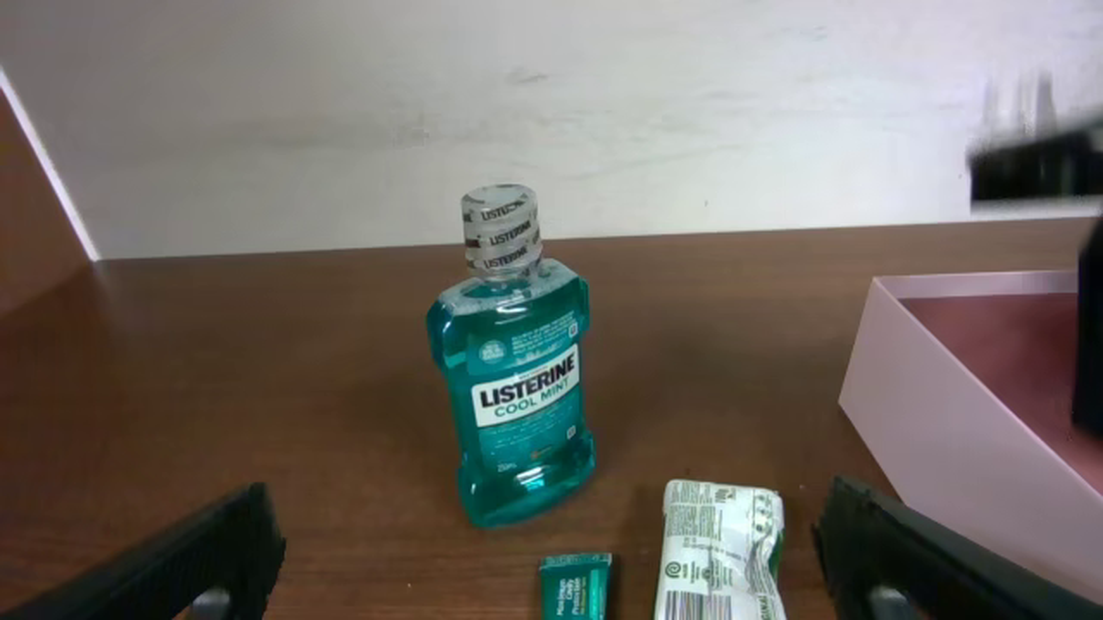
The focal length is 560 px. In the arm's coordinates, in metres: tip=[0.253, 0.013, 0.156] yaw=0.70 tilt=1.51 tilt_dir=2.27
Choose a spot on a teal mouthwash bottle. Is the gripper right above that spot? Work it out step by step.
Teal mouthwash bottle: at (507, 321)
Going straight down, the gripper lands: below the image
Gap right in the image ≈ -0.020 m
Gap up in the image ≈ 0.137 m
Image right, in the arm's axes = (cos(yaw), sin(yaw)) = (cos(0.70), sin(0.70)) = (0.765, 0.644)
Image up, in the arm's axes = (-sin(yaw), cos(yaw)) = (-0.644, 0.765)
Move = gap right × image right + gap up × image up = -0.020 × (0.765, 0.644) + 0.137 × (-0.644, 0.765) = (-0.104, 0.092) m
New position = tip + move = (0.253, 0.013) + (-0.104, 0.092) = (0.149, 0.105) m
Length of the move = √((-0.104)² + 0.092²) = 0.139 m
Lined up (within 0.02 m)? 0.139 ≥ 0.02, so no
